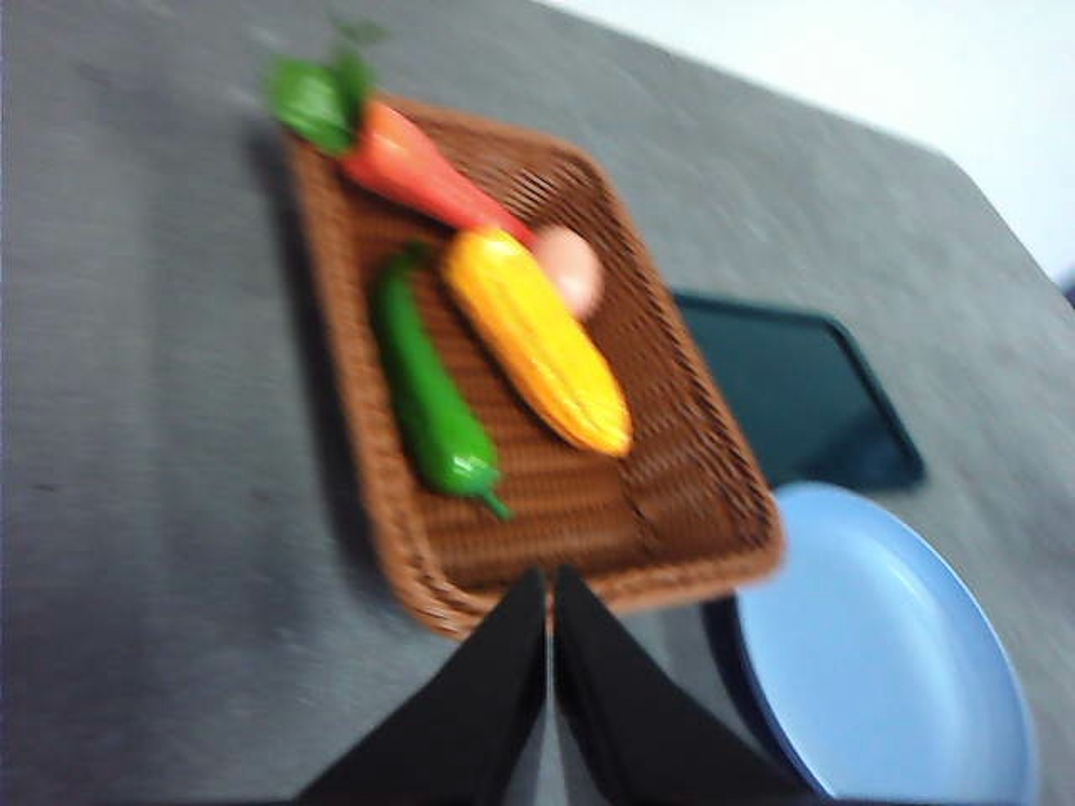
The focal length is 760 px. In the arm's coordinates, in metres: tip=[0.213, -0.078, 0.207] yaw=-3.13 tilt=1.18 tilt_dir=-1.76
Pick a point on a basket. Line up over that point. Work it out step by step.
Basket: at (503, 539)
Where the gripper would land: below the picture
Gap right in the picture ≈ 0.058 m
Gap up in the picture ≈ 0.135 m
Picture right, in the arm's axes = (cos(yaw), sin(yaw)) = (cos(-3.13), sin(-3.13)) = (-1.000, -0.012)
Picture up, in the arm's axes = (-sin(yaw), cos(yaw)) = (0.012, -1.000)
Move = gap right × picture right + gap up × picture up = 0.058 × (-1.000, -0.012) + 0.135 × (0.012, -1.000) = (-0.056, -0.136) m
New position = tip + move = (0.213, -0.078) + (-0.056, -0.136) = (0.157, -0.214) m
Distance to move = √((-0.056)² + (-0.136)²) = 0.147 m
Lined up already (within 0.02 m)? 0.147 ≥ 0.02, so no
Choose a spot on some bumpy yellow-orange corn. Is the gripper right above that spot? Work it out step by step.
Bumpy yellow-orange corn: at (534, 338)
Where the gripper would land: below the picture
Gap right in the picture ≈ 0.049 m
Gap up in the picture ≈ 0.216 m
Picture right, in the arm's axes = (cos(yaw), sin(yaw)) = (cos(-3.13), sin(-3.13)) = (-1.000, -0.012)
Picture up, in the arm's axes = (-sin(yaw), cos(yaw)) = (0.012, -1.000)
Move = gap right × picture right + gap up × picture up = 0.049 × (-1.000, -0.012) + 0.216 × (0.012, -1.000) = (-0.046, -0.217) m
New position = tip + move = (0.213, -0.078) + (-0.046, -0.217) = (0.167, -0.295) m
Distance to move = √((-0.046)² + (-0.217)²) = 0.222 m
Lined up (within 0.02 m)? 0.222 ≥ 0.02, so no
